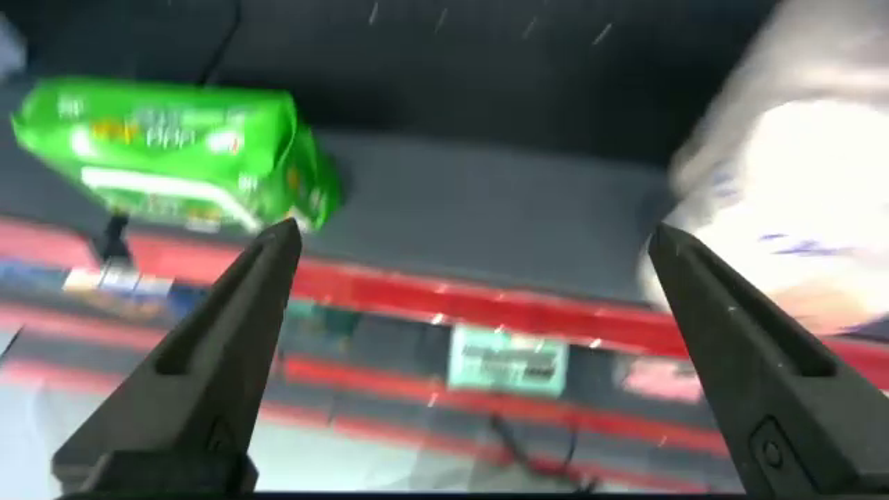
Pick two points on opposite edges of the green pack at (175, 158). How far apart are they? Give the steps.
Actual size ≈ 10.2 cm
Opposite edges: (171, 223), (181, 84)
Apparent size = √((181 − 171)² + (223 − 84)²) = 139 px
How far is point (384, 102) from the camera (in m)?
0.436
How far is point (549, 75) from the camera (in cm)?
44.4
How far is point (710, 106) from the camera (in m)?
0.423
